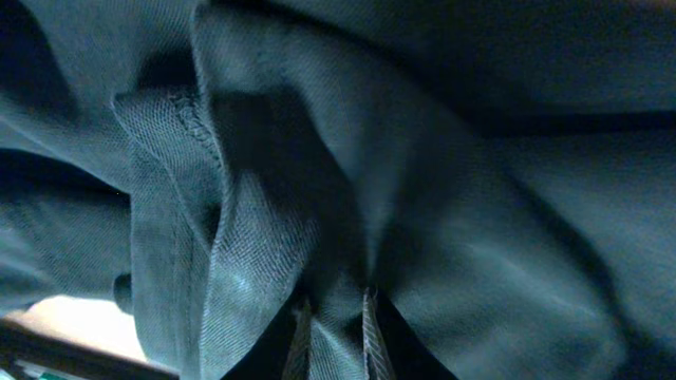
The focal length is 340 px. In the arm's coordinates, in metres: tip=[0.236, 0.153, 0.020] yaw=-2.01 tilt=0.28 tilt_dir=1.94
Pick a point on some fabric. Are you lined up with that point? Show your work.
Fabric: pixel (255, 179)
Where the gripper would land: (339, 293)
Error right in the image: about -0.026 m
Error up in the image: about 0.030 m
Image right, in the arm's axes = (cos(yaw), sin(yaw)) = (cos(-2.01), sin(-2.01)) = (-0.425, -0.905)
Image up, in the arm's axes = (-sin(yaw), cos(yaw)) = (0.905, -0.425)
Move = error right * image right + error up * image up = -0.026 * (-0.425, -0.905) + 0.030 * (0.905, -0.425) = (0.038, 0.011) m
Goal = tip + move = (0.236, 0.153) + (0.038, 0.011) = (0.274, 0.164) m
Distance to move = sqrt(0.038^2 + 0.011^2) = 0.040 m
Lined up (within 0.02 m)? 0.040 >= 0.02, so no
